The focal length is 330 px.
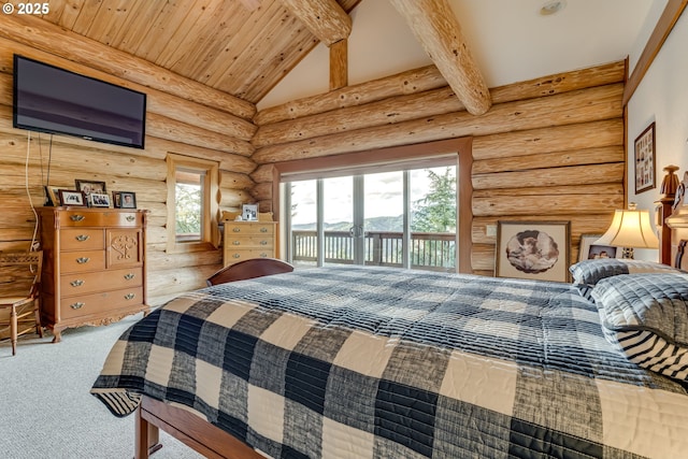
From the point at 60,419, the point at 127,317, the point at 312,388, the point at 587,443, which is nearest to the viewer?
the point at 587,443

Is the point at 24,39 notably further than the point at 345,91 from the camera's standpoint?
No

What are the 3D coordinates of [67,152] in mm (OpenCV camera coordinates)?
(-2852, -797, 3354)

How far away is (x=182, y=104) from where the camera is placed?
4.16 m

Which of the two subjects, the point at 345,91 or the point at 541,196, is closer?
the point at 541,196

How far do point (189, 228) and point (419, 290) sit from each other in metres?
3.88

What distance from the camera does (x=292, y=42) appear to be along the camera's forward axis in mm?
4332

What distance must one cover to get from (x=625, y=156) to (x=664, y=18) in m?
1.28

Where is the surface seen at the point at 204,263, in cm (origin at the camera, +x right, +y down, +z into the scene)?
(-200, 49, 467)

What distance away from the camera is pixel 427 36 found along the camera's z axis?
2.12 m

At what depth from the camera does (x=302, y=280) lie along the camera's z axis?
6.71 feet

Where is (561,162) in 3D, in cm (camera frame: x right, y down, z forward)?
(211, -65, 315)

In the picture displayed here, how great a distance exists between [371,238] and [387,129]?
1542 millimetres

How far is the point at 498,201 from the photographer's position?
3.47 meters

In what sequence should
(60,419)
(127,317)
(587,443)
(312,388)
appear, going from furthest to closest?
(127,317)
(60,419)
(312,388)
(587,443)

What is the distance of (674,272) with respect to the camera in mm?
1313

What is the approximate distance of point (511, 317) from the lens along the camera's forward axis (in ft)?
4.09

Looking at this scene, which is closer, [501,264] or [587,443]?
[587,443]

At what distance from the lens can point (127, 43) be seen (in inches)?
140

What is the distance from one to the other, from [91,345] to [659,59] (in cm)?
487

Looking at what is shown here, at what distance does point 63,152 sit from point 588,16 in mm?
4961

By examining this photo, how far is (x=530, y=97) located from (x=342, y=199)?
8.37ft

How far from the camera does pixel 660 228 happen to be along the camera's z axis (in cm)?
192
